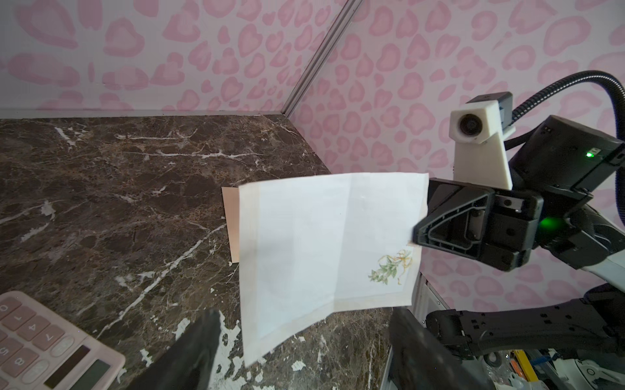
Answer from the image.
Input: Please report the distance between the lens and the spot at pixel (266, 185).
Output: Estimated at 13.4 cm.
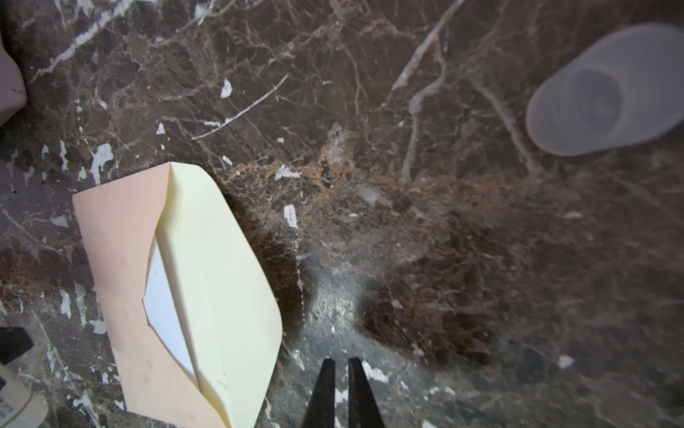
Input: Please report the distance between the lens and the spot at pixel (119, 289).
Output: Estimated at 17.0 cm.
